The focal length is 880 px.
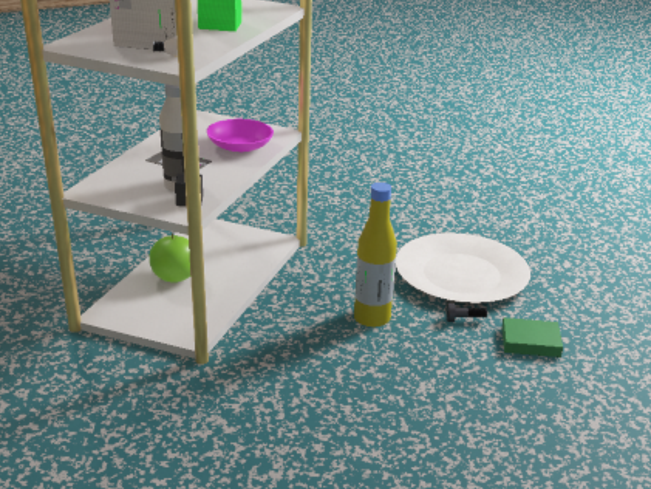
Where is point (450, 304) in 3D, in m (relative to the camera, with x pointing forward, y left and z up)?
(1.401, -0.202, -0.096)

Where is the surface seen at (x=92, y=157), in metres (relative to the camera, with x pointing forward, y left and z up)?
(1.914, 0.486, 0.181)

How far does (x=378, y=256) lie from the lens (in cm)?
132.8

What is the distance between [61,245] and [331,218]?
57.4 cm

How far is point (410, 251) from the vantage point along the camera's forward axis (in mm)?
1577

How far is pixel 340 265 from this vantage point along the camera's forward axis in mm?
1556

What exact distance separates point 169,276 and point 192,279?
8.39 inches

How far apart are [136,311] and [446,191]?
739 mm

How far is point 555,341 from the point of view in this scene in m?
1.335

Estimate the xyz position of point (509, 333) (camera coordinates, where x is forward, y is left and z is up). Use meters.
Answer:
(1.350, -0.287, -0.139)

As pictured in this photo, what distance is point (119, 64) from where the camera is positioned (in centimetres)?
112.4

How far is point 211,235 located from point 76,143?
0.535 m

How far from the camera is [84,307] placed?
1.418 metres

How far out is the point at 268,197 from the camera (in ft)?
5.841

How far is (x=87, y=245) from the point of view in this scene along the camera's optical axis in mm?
1588

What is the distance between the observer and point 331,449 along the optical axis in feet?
3.745

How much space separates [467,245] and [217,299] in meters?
0.482

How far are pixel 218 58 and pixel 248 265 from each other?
44.8 cm
